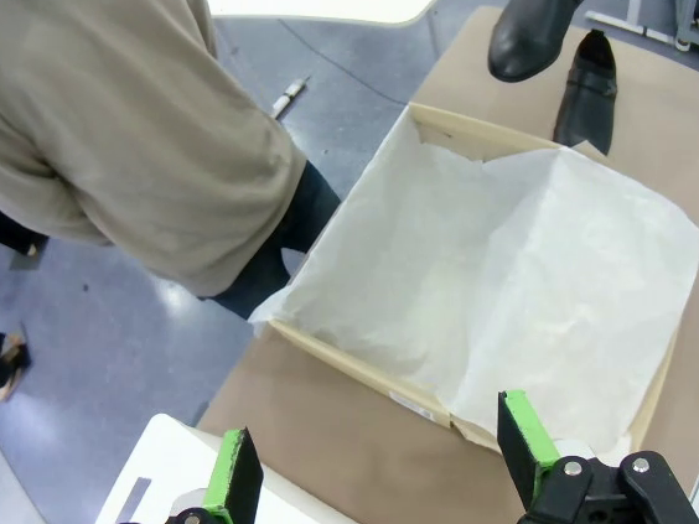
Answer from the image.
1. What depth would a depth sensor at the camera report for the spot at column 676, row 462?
39.3cm
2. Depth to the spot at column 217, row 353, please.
169.0cm
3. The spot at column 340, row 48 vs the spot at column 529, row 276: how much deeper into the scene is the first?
176.7cm
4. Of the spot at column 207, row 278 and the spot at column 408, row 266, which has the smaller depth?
the spot at column 408, row 266
